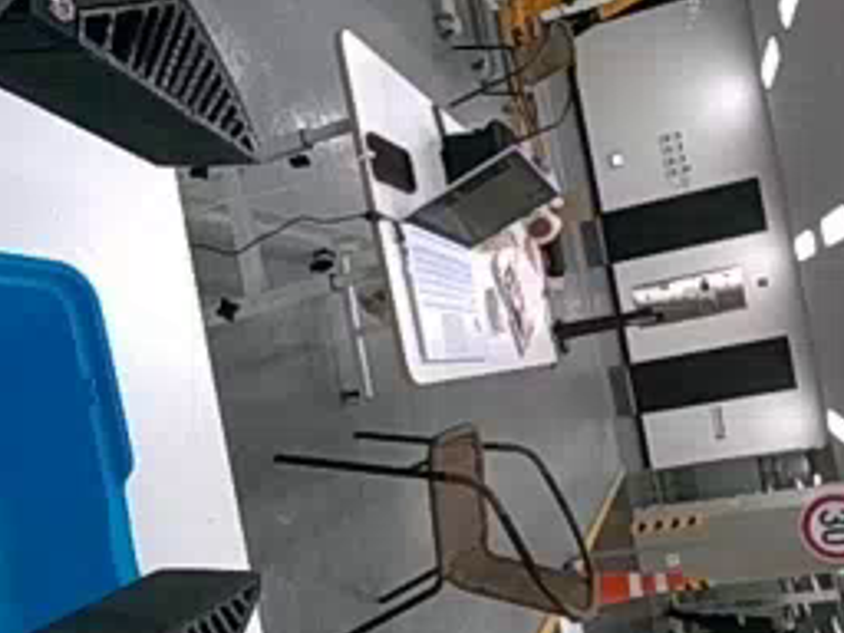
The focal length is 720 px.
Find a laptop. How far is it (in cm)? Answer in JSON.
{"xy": [489, 202], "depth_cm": 132.9}
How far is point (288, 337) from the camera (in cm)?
211.9
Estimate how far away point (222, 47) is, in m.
2.052
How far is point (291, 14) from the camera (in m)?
2.492
